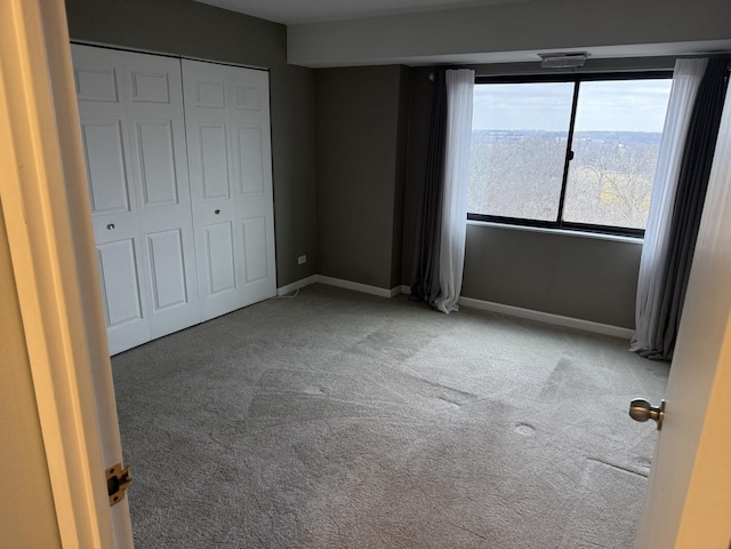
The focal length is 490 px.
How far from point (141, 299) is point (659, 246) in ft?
12.4

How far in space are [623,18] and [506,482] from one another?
2801 mm

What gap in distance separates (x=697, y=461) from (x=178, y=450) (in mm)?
2414

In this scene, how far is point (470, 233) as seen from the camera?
448cm

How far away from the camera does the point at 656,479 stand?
105 cm

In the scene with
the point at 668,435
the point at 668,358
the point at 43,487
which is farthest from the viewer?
the point at 668,358

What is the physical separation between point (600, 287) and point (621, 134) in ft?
3.93

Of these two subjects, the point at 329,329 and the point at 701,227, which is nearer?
the point at 701,227

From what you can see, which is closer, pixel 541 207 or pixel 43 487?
pixel 43 487

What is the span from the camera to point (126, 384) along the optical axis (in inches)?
121

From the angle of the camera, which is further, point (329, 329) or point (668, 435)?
point (329, 329)

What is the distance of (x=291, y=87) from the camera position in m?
4.52

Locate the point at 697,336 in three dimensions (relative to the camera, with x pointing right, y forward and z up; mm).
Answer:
(560, 830, -105)

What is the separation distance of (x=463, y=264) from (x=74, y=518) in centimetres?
400

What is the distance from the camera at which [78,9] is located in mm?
2912

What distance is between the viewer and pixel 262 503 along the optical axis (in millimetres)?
2156

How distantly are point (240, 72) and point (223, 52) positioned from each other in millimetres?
228

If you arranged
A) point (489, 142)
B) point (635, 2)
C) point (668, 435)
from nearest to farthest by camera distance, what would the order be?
point (668, 435) → point (635, 2) → point (489, 142)

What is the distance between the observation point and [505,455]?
8.24ft

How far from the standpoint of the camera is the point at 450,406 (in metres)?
2.96

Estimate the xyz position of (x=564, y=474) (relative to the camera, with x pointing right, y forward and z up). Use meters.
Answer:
(0.97, 2.39, -0.97)

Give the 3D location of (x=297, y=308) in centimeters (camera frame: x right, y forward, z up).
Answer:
(-62, 452, -31)

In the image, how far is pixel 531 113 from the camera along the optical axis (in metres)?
4.07
